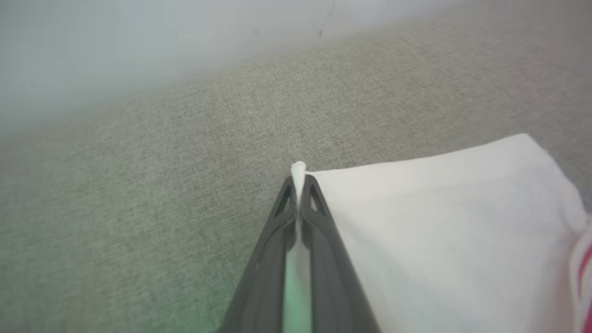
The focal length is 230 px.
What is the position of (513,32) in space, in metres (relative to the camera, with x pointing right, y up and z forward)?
(0.189, 0.126, 0.185)

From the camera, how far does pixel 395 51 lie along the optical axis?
159 millimetres

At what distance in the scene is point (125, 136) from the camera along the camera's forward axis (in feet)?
0.380

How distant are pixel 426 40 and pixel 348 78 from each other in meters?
0.085

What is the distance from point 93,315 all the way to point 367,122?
14.7 cm

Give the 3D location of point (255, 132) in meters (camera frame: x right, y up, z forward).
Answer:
(-0.021, 0.023, 0.118)

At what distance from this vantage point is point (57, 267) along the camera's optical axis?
0.278ft

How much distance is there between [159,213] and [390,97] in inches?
5.42

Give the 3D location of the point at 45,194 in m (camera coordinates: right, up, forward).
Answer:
(-0.116, -0.008, 0.099)

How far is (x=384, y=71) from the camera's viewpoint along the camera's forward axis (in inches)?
5.80

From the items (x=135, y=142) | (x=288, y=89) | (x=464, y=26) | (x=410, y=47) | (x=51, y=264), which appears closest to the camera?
(x=51, y=264)

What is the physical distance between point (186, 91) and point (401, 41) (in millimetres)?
156

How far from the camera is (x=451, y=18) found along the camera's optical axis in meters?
0.188

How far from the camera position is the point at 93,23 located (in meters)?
0.196

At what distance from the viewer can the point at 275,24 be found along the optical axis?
0.869 ft

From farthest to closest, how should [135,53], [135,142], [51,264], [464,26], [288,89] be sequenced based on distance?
[135,53]
[464,26]
[288,89]
[135,142]
[51,264]

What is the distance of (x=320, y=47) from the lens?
15.8 centimetres

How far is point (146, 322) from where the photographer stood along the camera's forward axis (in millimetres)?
78

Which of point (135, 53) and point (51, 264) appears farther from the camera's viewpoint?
point (135, 53)

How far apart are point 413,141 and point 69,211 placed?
168 mm

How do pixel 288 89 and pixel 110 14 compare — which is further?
pixel 110 14

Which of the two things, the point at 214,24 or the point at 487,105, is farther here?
the point at 214,24

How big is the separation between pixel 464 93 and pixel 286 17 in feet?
0.722
